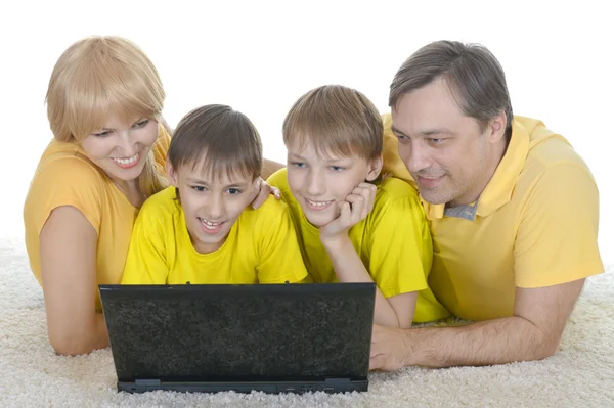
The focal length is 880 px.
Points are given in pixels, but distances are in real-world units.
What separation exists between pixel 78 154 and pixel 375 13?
7.68 feet

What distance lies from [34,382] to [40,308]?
62 cm

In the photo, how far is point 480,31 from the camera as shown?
4262mm

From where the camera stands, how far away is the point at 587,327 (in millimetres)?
2430

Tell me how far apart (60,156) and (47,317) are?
0.41 meters

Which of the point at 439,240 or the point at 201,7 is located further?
the point at 201,7

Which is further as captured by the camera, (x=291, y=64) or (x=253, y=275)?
(x=291, y=64)

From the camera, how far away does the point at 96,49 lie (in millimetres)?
2158

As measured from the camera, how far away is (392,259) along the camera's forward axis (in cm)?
222

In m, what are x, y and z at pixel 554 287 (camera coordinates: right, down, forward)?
(0.59, 0.20, 2.10)

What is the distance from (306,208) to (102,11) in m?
2.58

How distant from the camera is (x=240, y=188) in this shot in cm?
213

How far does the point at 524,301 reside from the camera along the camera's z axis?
2.13 m

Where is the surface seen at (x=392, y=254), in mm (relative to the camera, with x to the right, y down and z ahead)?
(215, 126, 2221)

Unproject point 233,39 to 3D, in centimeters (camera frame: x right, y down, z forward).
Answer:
(-35, -80, 426)

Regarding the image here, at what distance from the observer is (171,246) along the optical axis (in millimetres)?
2219

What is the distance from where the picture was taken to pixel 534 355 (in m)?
2.15

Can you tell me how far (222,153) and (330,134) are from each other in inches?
10.3

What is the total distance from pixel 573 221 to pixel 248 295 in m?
0.85

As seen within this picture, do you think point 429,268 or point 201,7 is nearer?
point 429,268

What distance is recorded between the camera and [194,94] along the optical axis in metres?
4.28
